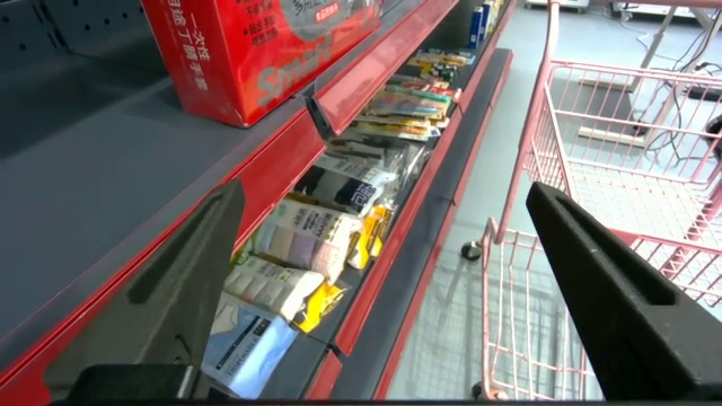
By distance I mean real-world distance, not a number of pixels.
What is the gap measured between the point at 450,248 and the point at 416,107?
547mm

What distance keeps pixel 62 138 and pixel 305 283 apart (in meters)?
0.407

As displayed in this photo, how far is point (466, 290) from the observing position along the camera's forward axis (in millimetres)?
1250

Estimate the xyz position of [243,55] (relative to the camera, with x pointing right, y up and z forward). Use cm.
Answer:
(-7.5, 10.2, 24.1)

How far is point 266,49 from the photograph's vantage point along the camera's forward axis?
257 millimetres

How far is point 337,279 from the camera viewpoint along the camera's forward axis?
0.666 meters

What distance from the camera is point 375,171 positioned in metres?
0.745

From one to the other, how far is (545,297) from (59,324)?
1323 mm

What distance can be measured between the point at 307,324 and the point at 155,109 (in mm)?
415

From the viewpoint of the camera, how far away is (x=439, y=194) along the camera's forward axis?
4.608ft

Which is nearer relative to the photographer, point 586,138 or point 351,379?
point 351,379

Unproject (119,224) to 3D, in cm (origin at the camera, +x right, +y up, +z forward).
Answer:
(-13.4, -0.7, 20.8)

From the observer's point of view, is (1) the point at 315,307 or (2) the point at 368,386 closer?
(1) the point at 315,307

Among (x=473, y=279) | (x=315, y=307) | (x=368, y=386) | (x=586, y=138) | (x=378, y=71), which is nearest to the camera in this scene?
(x=378, y=71)

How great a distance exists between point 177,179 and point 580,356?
122.2 cm

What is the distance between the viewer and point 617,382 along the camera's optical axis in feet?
0.286

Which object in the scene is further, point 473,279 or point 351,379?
point 473,279

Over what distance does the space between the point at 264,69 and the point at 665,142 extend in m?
2.189

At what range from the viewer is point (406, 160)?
88.4cm

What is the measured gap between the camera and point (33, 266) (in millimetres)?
191

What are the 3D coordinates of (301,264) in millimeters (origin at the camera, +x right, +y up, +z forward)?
(-102, -91, 664)

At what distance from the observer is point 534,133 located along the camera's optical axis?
2.564ft

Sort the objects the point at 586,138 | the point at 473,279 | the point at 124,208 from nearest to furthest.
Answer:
1. the point at 124,208
2. the point at 473,279
3. the point at 586,138
